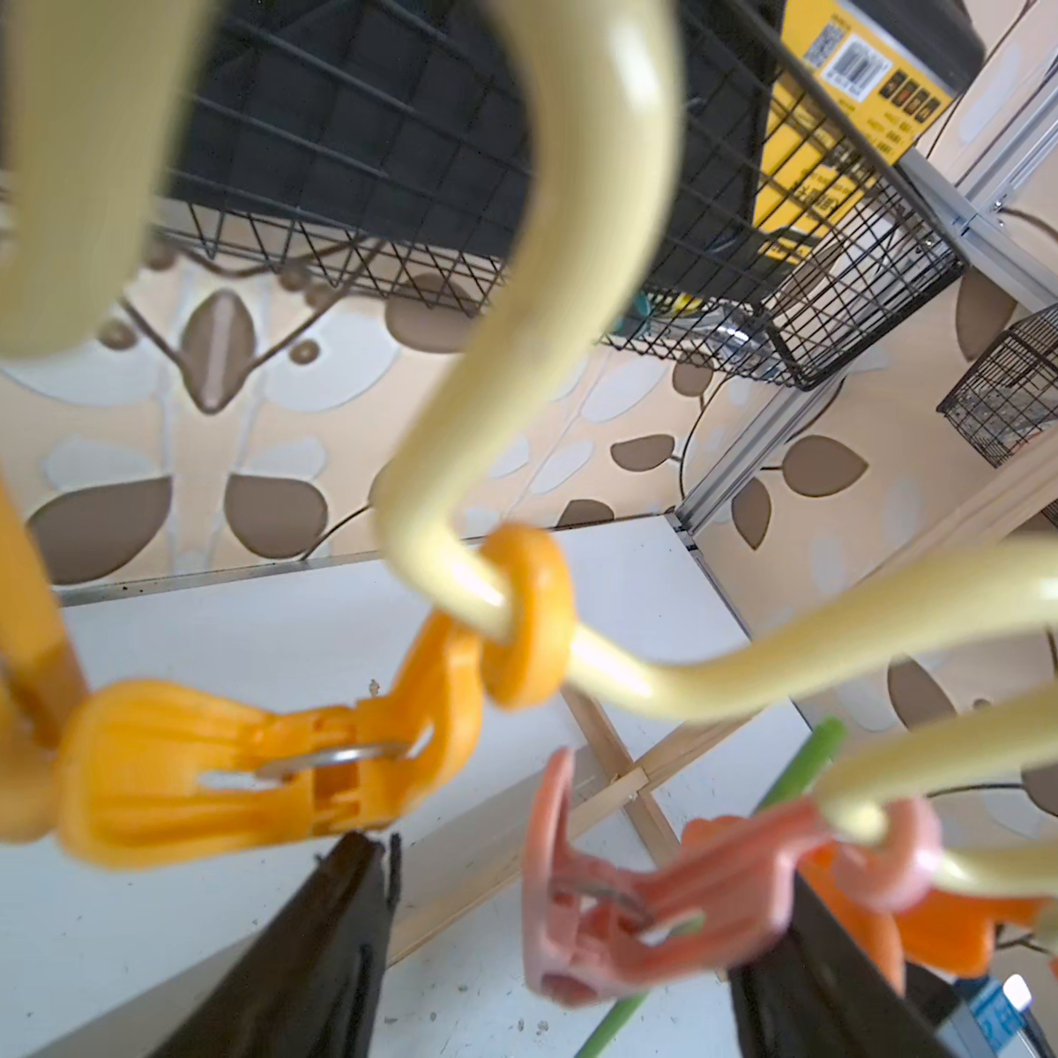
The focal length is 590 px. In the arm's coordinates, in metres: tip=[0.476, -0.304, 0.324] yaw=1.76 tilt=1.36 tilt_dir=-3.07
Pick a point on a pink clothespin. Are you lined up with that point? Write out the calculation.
Pink clothespin: pixel (727, 883)
Going straight down, the gripper lands at: (558, 861)
Offset right in the picture ≈ 0.009 m
Offset up in the picture ≈ -0.011 m
Picture right, in the arm's axes = (cos(yaw), sin(yaw)) = (cos(1.76), sin(1.76)) = (-0.188, 0.982)
Picture up, in the arm's axes = (-sin(yaw), cos(yaw)) = (-0.982, -0.188)
Move = offset right × picture right + offset up × picture up = 0.009 × (-0.188, 0.982) + (-0.011) × (-0.982, -0.188) = (0.009, 0.011) m
New position = tip + move = (0.476, -0.304) + (0.009, 0.011) = (0.485, -0.293) m
Length of the move = √(0.009² + 0.011²) = 0.014 m
Lined up (within 0.02 m)? 0.014 < 0.02, so yes
